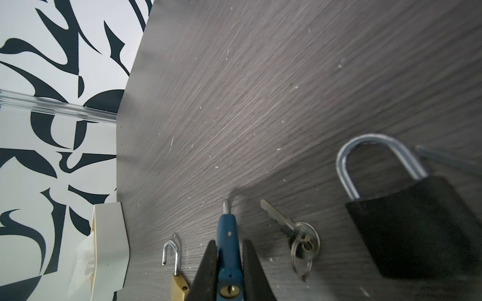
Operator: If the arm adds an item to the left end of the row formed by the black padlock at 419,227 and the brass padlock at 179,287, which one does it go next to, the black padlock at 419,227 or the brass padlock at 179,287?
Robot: The brass padlock
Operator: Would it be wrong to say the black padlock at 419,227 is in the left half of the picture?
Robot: Yes
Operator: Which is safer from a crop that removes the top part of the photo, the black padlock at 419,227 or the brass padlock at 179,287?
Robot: The brass padlock
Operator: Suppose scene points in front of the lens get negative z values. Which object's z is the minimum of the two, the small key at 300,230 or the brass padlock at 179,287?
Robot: The brass padlock
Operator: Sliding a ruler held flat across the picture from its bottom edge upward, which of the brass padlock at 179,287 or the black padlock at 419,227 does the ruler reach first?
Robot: The brass padlock
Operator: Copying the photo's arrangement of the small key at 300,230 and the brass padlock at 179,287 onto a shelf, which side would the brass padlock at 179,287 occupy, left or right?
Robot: Left
